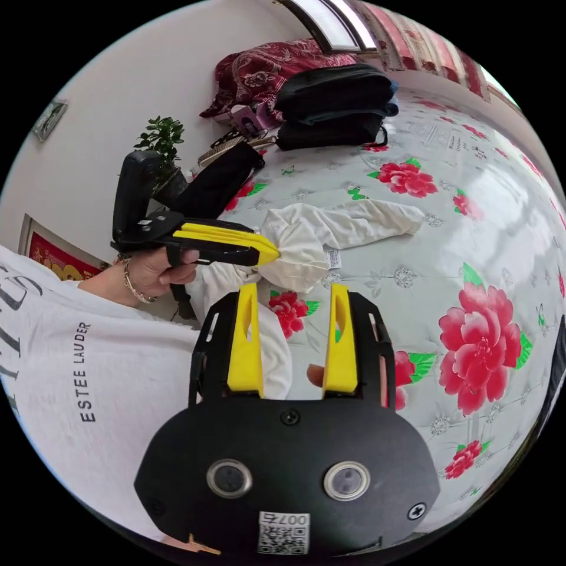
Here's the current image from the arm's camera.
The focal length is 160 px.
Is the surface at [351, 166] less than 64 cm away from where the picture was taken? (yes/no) yes
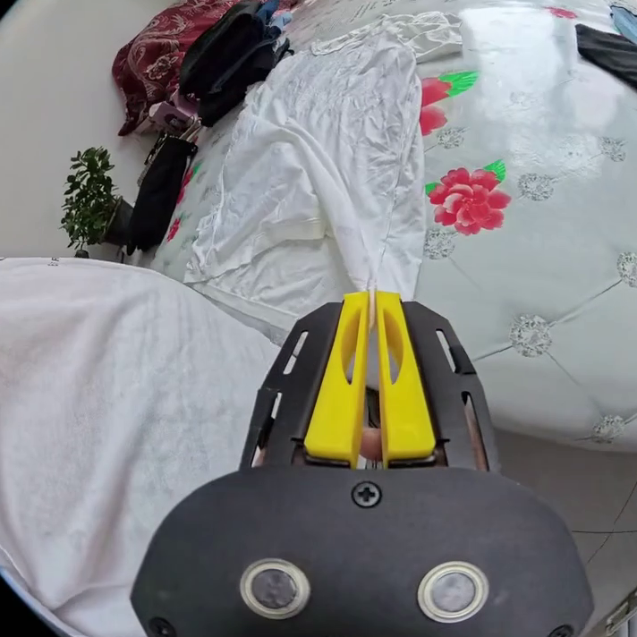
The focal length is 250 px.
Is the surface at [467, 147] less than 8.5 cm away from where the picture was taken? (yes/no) no
